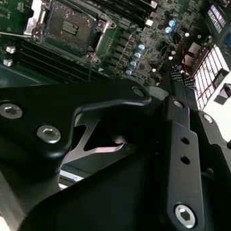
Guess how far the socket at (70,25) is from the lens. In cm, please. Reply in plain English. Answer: Looking through the camera, the socket at (70,25) is about 34.7 cm away.
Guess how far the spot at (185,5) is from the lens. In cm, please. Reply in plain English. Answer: Looking through the camera, the spot at (185,5) is about 31.0 cm away.
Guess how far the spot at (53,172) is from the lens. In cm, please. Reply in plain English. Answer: Looking through the camera, the spot at (53,172) is about 7.7 cm away.
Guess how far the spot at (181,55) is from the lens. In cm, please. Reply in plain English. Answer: Looking through the camera, the spot at (181,55) is about 33.6 cm away.
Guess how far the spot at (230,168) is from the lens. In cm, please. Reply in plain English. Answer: Looking through the camera, the spot at (230,168) is about 8.4 cm away.
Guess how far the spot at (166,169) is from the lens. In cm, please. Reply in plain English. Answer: Looking through the camera, the spot at (166,169) is about 7.5 cm away.
